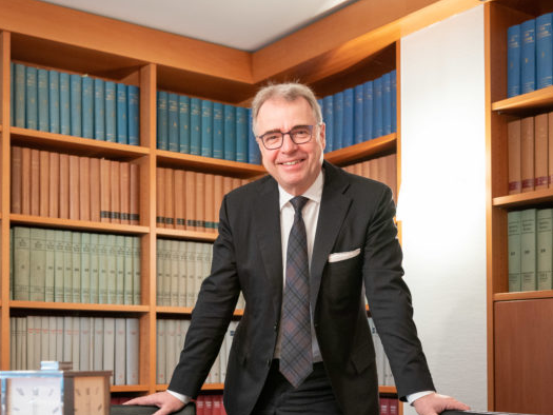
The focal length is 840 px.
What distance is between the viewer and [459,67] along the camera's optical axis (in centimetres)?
346

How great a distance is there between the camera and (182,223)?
13.6ft

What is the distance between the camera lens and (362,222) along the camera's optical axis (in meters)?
2.17

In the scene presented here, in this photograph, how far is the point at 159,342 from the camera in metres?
3.97

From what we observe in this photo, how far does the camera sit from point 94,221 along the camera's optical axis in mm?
3847

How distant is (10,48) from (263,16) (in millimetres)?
1164

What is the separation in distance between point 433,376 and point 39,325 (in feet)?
5.59

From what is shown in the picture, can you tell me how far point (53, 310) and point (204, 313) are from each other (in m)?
1.84

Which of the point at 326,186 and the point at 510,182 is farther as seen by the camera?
the point at 510,182

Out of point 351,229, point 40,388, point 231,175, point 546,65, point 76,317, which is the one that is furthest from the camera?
point 231,175

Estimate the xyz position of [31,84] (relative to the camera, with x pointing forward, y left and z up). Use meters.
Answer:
(3.75, 1.10, 0.55)

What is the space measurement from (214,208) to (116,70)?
846 millimetres

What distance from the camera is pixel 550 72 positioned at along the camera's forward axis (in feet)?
10.3

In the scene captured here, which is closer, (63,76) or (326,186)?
(326,186)

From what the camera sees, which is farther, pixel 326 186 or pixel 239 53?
pixel 239 53

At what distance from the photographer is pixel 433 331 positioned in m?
3.46

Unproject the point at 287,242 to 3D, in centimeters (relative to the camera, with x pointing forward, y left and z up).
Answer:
(223, -3, -9)

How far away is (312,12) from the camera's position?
154 inches

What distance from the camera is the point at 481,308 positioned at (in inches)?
129

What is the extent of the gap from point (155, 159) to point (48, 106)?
21.5 inches

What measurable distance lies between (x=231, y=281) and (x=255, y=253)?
0.12 meters

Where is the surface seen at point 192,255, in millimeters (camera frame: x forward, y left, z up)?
(4148, 418, -237)

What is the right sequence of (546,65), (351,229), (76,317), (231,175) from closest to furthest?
(351,229) → (546,65) → (76,317) → (231,175)
